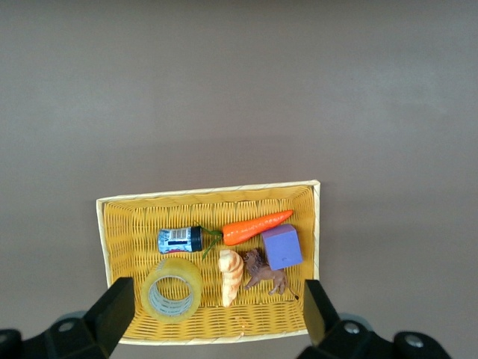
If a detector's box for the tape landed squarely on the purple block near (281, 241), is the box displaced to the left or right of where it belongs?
right
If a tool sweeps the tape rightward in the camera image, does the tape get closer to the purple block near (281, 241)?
yes
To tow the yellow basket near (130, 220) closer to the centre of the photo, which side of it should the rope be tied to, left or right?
right
